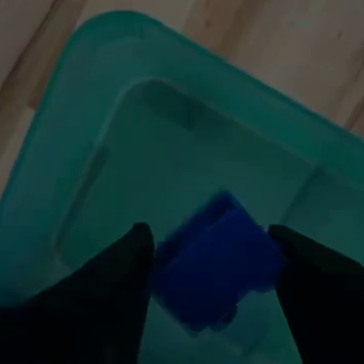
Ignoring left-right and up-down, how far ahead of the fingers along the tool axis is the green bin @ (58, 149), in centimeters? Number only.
6.4
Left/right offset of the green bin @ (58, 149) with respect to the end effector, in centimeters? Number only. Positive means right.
-7.2
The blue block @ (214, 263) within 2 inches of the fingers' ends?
yes
